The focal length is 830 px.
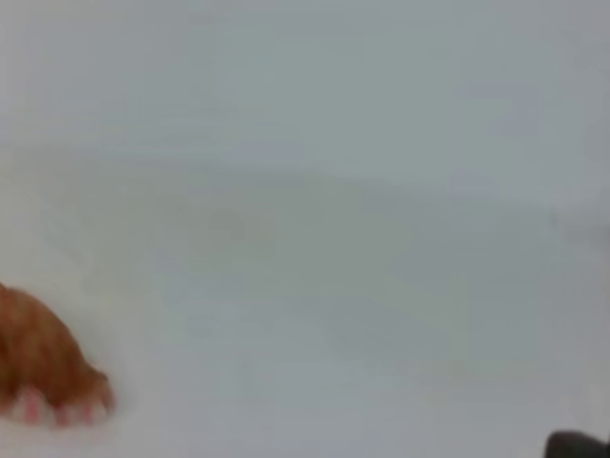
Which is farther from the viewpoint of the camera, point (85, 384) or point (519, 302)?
point (519, 302)

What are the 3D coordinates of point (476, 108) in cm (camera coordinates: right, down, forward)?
(11.8, -8.2, 58.8)

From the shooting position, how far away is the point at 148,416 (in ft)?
1.248

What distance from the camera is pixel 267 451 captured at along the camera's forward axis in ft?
1.228

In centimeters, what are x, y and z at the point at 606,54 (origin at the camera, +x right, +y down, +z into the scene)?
(19.6, -11.4, 56.7)

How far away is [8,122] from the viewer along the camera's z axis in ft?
1.926

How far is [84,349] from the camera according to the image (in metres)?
0.411

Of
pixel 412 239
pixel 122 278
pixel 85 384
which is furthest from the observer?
pixel 412 239

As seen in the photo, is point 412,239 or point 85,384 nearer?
point 85,384

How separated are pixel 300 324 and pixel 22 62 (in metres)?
0.274

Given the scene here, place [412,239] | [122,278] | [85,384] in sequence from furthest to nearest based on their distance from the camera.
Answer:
[412,239], [122,278], [85,384]

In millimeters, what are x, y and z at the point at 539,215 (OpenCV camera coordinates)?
(169, -9, 615)

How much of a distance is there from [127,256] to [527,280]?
0.253m

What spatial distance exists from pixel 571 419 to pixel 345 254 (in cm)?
17.0

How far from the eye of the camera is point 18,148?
0.583 meters

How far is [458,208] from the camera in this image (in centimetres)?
60.8

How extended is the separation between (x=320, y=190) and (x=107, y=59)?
0.173 meters

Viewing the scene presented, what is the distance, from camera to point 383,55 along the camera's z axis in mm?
568

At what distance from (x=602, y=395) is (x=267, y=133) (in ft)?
0.930

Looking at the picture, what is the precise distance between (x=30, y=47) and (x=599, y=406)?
0.419 m

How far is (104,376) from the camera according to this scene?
39.4 cm

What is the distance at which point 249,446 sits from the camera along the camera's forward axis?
0.376m
